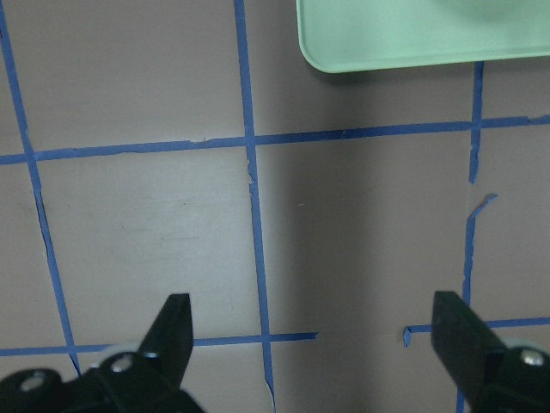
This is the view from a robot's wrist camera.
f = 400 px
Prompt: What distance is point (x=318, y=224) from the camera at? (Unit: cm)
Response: 45.4 cm.

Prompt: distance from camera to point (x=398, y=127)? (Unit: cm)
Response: 42.7 cm.

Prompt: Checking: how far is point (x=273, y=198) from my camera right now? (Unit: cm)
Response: 44.6 cm.

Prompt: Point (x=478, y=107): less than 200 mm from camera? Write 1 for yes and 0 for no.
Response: 0

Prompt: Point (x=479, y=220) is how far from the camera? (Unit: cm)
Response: 45.2 cm.

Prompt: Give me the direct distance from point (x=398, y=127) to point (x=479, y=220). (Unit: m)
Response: 0.142 m.

